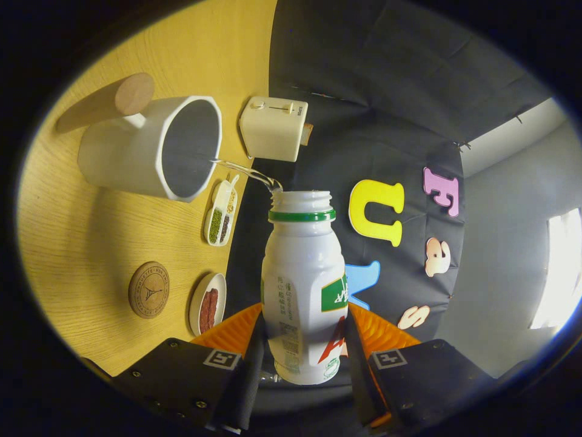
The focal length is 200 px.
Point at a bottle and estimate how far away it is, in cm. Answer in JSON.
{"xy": [305, 295], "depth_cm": 9.4}
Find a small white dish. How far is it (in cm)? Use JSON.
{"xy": [213, 281], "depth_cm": 39.2}
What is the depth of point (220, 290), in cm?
42.8
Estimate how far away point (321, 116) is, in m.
0.846
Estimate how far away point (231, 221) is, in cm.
50.8
